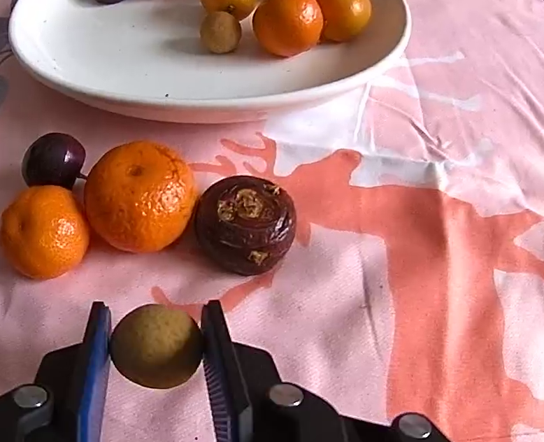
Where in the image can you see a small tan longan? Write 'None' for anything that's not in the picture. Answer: (156, 346)
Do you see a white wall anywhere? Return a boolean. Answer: false
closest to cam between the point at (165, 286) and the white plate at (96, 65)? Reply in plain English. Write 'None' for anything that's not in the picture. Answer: The point at (165, 286).
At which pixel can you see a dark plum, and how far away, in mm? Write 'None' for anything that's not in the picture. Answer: (54, 159), 163 mm
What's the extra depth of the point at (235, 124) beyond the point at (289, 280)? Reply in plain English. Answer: Estimated 43 mm.
